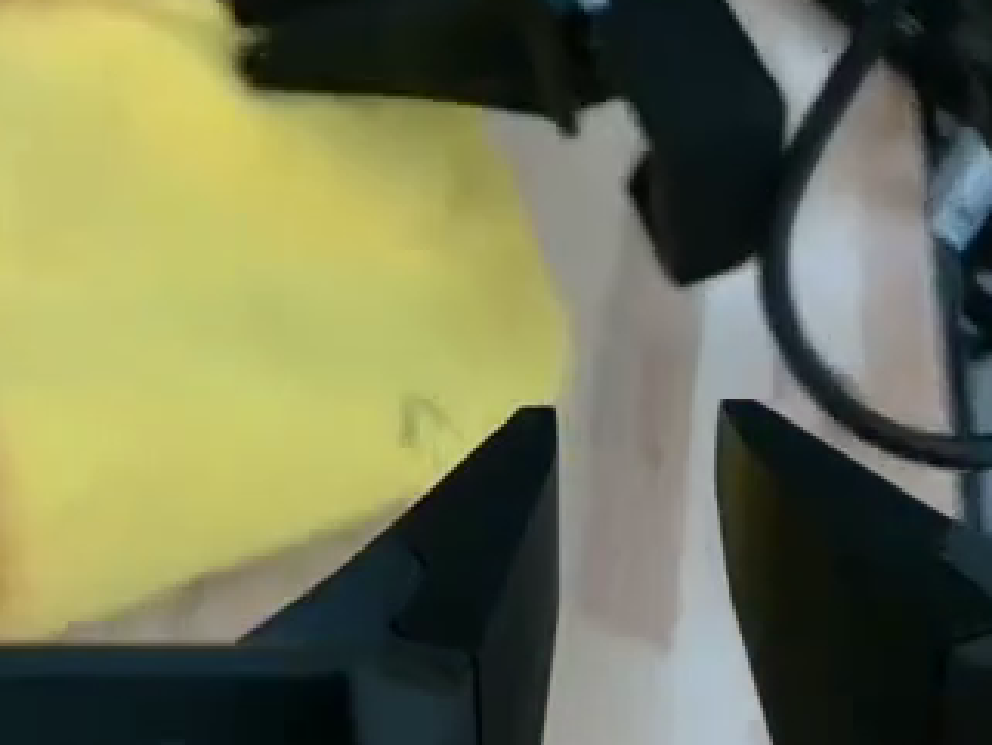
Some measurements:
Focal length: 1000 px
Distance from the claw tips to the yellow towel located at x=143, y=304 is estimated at 12.5 cm.
